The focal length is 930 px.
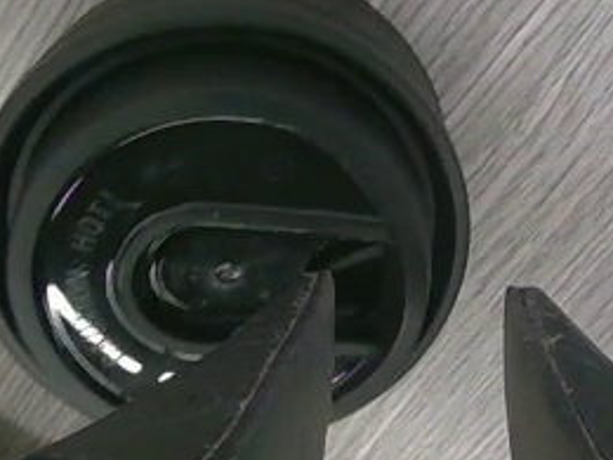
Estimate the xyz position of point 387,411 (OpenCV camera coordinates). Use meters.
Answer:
(0.020, 0.045, 0.228)

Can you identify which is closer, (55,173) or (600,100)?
(55,173)

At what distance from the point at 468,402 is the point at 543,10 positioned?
9.6 cm

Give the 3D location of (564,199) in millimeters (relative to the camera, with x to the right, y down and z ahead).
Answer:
(58, -7, 201)

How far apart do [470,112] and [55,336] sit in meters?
0.095

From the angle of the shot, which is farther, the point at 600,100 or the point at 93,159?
the point at 600,100

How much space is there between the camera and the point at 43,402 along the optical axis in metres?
0.242

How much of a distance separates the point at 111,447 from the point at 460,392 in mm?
150

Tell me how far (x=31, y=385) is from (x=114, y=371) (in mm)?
80

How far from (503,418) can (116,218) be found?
114 mm

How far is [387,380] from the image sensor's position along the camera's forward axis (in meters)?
0.168

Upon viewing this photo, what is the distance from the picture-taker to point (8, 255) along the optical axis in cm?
16.5

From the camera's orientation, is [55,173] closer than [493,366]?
Yes

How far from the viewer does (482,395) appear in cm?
22.2

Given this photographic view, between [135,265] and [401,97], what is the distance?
0.174 feet

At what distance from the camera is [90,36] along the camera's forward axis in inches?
6.13

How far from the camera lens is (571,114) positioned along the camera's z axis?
0.194 meters

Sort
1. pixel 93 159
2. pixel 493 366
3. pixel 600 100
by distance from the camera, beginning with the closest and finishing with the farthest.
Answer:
1. pixel 93 159
2. pixel 600 100
3. pixel 493 366

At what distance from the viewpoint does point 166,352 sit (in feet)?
0.541

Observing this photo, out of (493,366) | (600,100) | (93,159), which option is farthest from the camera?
(493,366)

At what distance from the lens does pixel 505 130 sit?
19.7cm

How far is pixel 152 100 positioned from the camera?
0.148 meters

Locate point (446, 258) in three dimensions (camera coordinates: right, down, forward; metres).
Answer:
(0.026, 0.005, 0.166)
